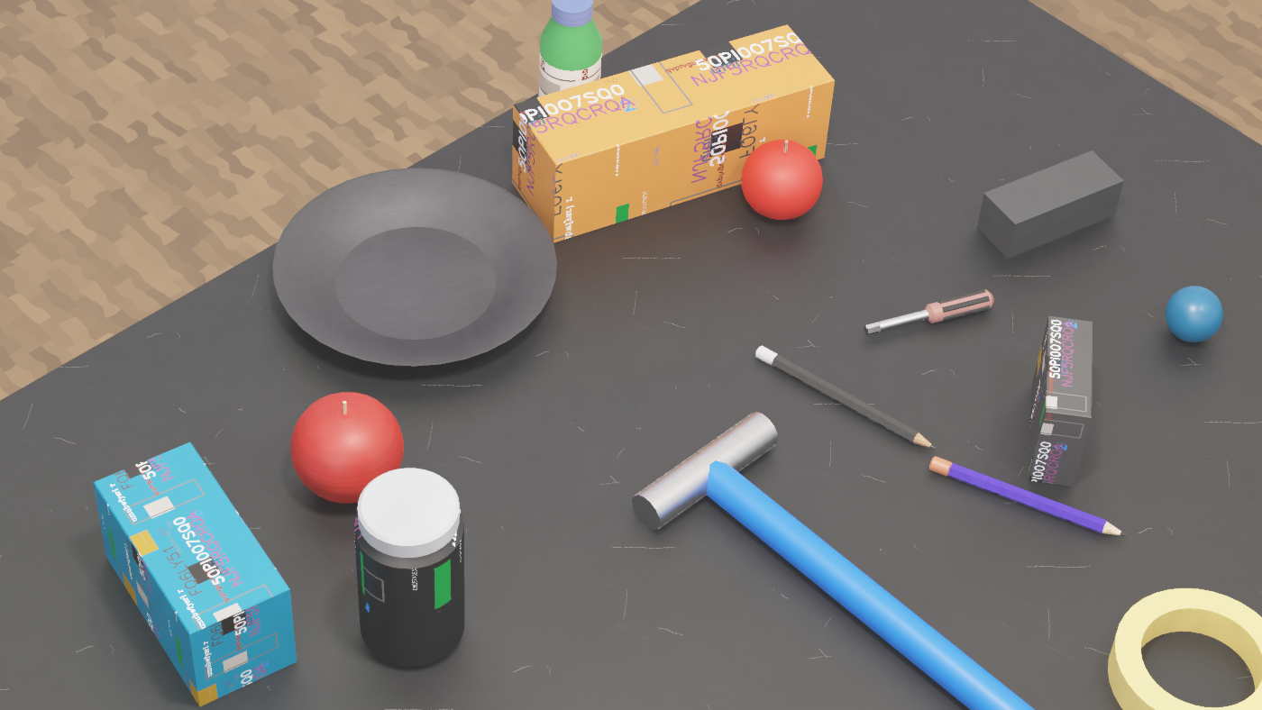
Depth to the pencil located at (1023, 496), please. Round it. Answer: 1.6 m
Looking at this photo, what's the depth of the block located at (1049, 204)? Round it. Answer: 1.8 m
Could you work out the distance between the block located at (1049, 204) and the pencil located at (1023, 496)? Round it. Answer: 0.3 m
